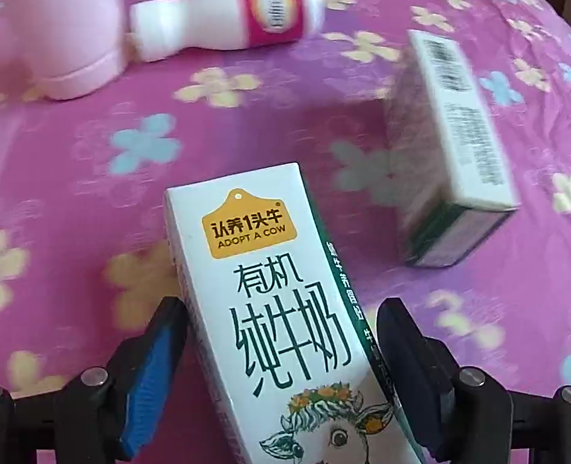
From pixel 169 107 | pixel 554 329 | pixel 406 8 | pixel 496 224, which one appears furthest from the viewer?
pixel 406 8

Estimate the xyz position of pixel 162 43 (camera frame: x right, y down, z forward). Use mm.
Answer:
(-70, -107, 185)

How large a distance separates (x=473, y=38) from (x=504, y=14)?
0.105 m

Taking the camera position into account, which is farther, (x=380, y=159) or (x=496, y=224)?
(x=380, y=159)

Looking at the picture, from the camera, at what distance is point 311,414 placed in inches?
3.46

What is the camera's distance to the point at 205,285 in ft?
0.330

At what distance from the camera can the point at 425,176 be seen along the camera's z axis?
0.437ft

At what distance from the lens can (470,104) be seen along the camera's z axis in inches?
5.23

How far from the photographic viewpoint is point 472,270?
15.4 cm

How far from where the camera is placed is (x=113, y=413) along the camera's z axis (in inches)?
2.64

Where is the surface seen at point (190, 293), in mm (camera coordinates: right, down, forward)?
(-26, 17, 100)

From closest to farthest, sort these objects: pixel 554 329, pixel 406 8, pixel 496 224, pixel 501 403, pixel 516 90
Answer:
pixel 501 403, pixel 496 224, pixel 554 329, pixel 516 90, pixel 406 8

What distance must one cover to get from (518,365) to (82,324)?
185mm

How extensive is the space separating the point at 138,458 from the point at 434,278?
0.139 metres

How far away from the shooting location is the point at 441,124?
0.125 m

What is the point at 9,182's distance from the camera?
6.19 inches

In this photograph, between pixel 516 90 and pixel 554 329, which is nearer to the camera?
pixel 554 329

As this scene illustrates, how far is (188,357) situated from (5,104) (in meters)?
0.206

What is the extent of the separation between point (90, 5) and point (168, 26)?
4.8 cm

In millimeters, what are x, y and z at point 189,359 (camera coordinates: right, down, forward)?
(-35, 48, 129)

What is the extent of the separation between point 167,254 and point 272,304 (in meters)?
0.066

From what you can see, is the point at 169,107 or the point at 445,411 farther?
the point at 169,107

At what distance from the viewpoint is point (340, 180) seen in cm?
17.0
